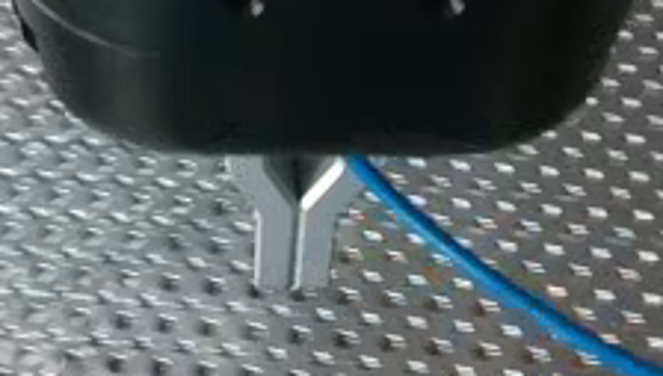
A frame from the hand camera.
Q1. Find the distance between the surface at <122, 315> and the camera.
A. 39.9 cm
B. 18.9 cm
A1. A. 39.9 cm

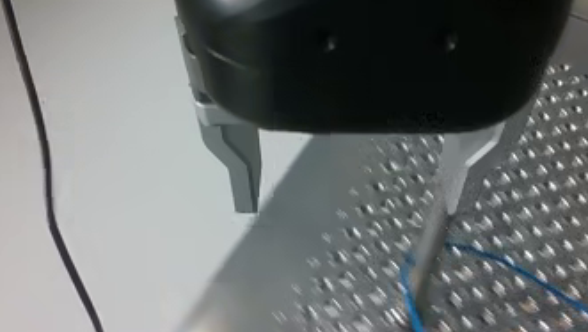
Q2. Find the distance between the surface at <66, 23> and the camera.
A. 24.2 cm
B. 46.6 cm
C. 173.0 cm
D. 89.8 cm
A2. B. 46.6 cm

